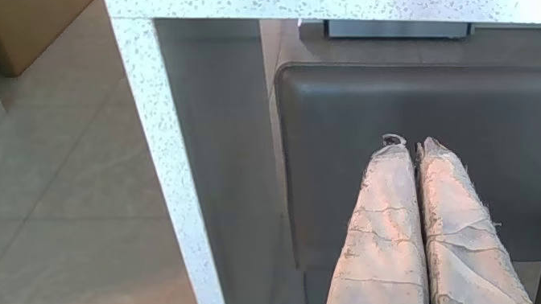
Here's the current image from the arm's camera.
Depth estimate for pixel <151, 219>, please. Roughly 1503 mm from the viewpoint.
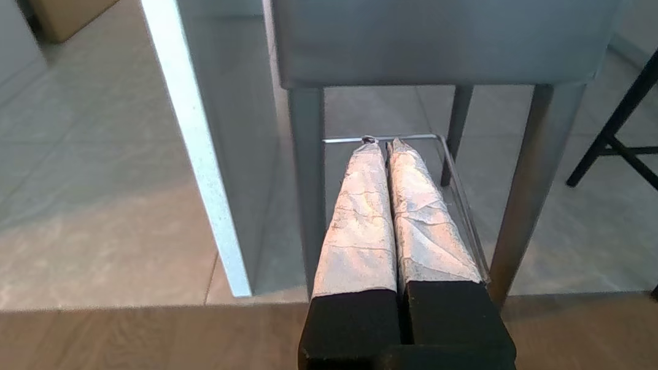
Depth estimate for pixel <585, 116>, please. Roughly 1365 mm from the viewpoint.
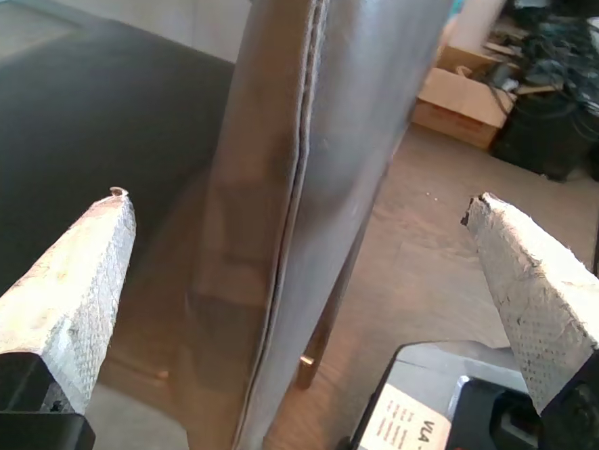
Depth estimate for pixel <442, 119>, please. Roughly 1676 mm from the viewpoint.
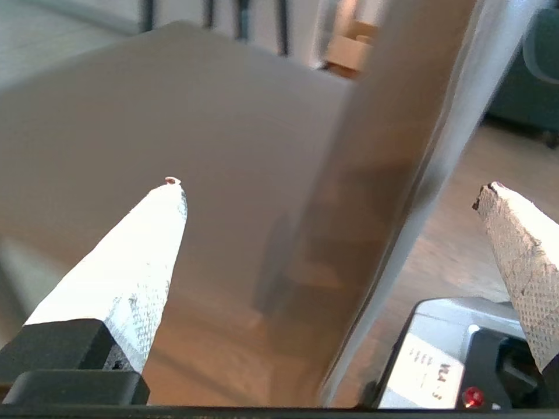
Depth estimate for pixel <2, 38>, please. Roughly 1944 mm from the viewpoint.
